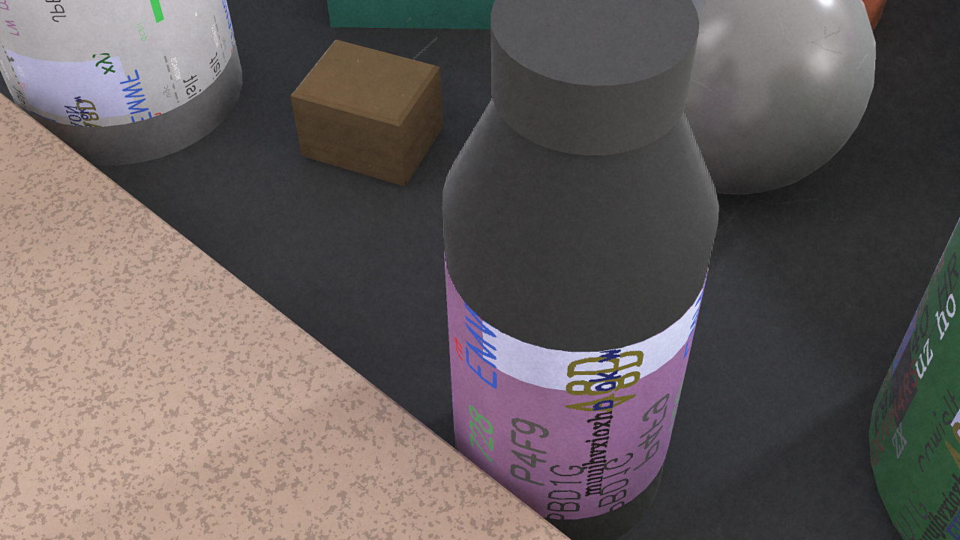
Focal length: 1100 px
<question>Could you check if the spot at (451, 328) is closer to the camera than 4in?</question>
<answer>No.</answer>
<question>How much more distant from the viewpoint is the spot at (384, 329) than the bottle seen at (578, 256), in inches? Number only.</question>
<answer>4.3</answer>
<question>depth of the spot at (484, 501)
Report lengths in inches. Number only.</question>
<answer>8.4</answer>
